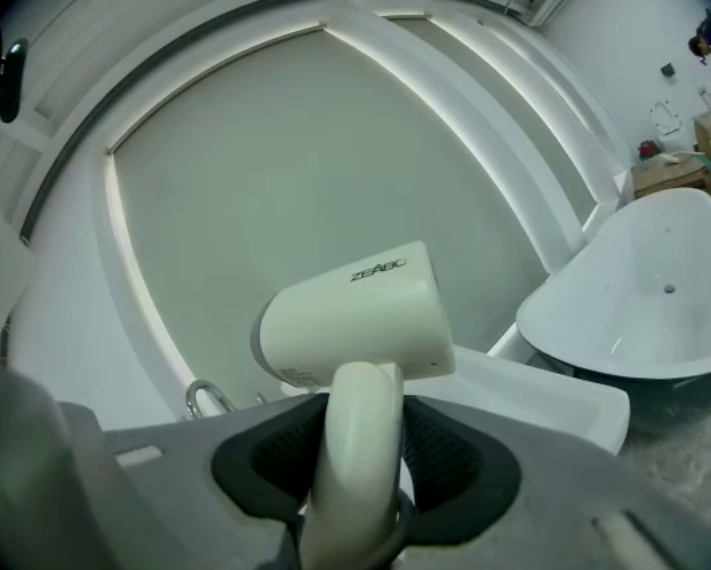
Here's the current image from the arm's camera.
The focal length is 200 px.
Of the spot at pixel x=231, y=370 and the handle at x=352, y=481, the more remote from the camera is the spot at pixel x=231, y=370.
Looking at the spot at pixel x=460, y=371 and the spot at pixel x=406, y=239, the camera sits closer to the spot at pixel x=460, y=371.
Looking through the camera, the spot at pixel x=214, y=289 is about 66 cm away.
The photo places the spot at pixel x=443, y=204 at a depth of 72 cm.
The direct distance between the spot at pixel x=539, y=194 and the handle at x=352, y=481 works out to 101 cm.
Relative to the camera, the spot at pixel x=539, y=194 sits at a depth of 59 cm.
